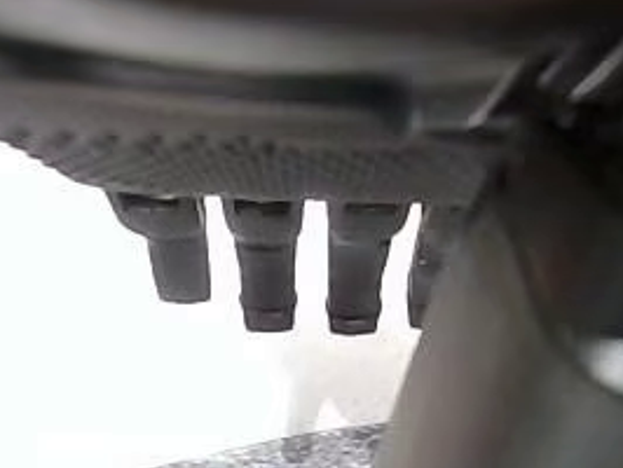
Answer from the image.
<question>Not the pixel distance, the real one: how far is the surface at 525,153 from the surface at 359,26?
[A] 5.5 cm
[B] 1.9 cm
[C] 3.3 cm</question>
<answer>B</answer>
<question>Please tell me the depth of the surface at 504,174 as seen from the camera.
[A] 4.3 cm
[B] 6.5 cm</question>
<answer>B</answer>
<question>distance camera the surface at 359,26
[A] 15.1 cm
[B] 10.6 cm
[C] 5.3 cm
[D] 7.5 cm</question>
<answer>C</answer>
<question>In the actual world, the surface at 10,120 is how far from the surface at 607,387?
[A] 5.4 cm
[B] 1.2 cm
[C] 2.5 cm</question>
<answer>A</answer>
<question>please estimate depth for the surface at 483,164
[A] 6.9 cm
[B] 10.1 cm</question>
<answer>A</answer>
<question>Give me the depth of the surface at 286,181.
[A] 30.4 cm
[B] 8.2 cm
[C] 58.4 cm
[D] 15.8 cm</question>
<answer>B</answer>
